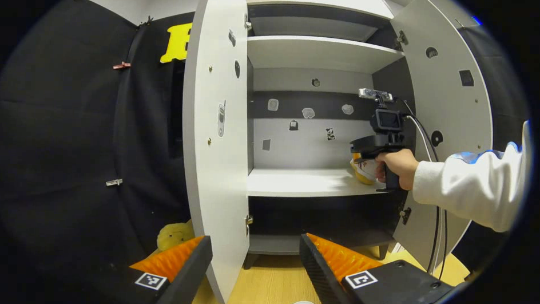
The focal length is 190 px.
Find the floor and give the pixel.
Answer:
(261, 298)

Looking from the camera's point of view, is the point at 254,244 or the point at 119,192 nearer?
the point at 254,244

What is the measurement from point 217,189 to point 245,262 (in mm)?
409

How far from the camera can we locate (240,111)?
355 millimetres

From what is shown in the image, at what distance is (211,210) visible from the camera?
0.704 ft

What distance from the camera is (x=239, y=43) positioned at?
31.9cm

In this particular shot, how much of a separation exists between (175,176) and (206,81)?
79.6cm

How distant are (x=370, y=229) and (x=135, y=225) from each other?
113.7 cm

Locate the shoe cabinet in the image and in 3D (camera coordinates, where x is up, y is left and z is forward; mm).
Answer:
(314,52), at (348, -146, 478)

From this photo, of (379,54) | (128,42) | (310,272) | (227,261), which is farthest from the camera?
(128,42)

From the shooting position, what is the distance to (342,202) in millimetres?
687

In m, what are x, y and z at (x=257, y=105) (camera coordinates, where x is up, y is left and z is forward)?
(0.201, 0.044, 0.669)

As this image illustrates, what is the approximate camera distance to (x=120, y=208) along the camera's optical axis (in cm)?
67.0

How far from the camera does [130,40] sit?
0.675 metres

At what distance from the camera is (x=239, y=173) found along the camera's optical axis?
358 mm

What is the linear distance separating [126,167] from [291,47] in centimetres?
96.1

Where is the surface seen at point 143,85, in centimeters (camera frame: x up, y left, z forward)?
(41.0, 66.3, 74.4)

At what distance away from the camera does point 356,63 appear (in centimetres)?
52.6

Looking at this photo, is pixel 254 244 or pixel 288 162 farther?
pixel 288 162
